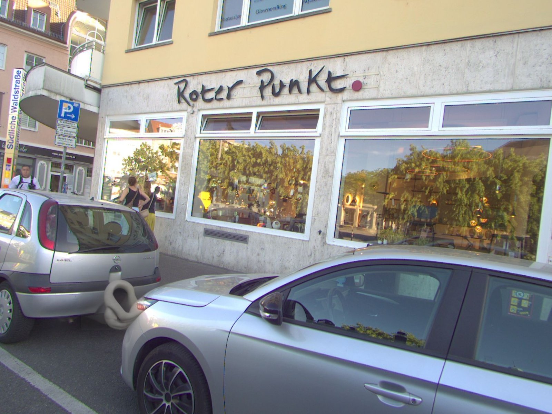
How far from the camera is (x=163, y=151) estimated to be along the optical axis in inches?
597

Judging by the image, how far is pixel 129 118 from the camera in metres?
9.50

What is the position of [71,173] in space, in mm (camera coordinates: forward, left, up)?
(25250, 15418, 2419)

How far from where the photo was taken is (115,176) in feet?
32.2

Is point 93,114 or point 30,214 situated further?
point 93,114

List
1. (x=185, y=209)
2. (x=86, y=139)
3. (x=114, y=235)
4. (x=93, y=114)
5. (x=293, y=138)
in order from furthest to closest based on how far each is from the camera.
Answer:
(x=86, y=139), (x=93, y=114), (x=185, y=209), (x=293, y=138), (x=114, y=235)

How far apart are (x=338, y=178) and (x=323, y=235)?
3.52 ft

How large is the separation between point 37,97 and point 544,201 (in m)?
11.9

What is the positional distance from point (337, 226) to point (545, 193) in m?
3.55

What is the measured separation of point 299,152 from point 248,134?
18.8ft

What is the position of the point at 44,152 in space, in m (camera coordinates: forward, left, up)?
(23.66, 16.35, 3.70)

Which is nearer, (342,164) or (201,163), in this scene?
(342,164)

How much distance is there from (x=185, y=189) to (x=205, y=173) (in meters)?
0.68

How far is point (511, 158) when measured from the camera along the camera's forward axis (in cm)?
1135

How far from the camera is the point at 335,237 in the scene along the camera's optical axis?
21.0 feet

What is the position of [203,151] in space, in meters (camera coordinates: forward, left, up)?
(8.45, 1.80, 1.32)

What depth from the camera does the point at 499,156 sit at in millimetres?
11342

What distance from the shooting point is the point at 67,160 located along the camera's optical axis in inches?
969

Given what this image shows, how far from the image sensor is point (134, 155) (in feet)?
36.0

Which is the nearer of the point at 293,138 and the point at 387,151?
the point at 293,138

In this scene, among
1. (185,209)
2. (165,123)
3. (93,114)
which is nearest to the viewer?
(185,209)

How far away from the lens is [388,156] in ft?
37.2

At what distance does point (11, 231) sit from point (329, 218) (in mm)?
4789
